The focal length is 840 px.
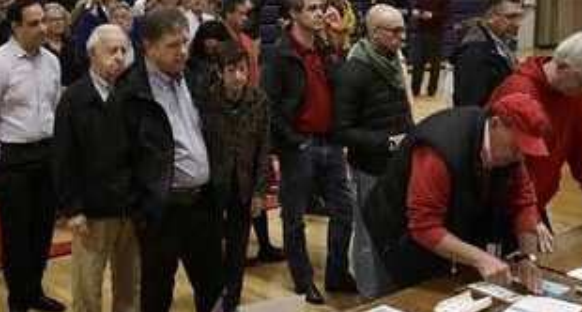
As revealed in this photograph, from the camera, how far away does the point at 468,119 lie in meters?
2.65

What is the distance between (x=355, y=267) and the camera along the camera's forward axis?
3.87 meters

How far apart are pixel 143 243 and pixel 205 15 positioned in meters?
3.35

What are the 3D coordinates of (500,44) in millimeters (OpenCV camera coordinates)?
(1070, -576, 4325)

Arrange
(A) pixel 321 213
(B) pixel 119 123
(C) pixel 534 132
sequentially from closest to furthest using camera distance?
(C) pixel 534 132 → (B) pixel 119 123 → (A) pixel 321 213

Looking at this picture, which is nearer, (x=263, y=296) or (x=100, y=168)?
(x=100, y=168)

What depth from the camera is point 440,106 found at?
9702 mm

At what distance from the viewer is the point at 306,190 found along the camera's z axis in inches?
166

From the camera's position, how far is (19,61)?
3.68m

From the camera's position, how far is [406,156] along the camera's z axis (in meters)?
2.73

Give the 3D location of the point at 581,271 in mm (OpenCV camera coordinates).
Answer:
(947, 375, 2822)

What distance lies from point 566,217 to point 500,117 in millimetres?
3424

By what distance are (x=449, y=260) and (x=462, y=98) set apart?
165 centimetres

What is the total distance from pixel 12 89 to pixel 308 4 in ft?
4.77

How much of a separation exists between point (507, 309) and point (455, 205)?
36 cm

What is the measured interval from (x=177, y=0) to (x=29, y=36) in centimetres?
238

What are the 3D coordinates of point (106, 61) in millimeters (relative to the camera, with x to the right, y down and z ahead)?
(-748, -383, 3330)

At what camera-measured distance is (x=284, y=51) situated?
4.09 metres

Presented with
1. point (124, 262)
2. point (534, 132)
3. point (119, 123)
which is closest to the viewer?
point (534, 132)

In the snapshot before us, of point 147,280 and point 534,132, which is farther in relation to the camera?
point 147,280

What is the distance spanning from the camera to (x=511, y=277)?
2715 millimetres

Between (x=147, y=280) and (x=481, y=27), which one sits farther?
(x=481, y=27)

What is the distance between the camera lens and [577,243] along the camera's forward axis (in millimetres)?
3121
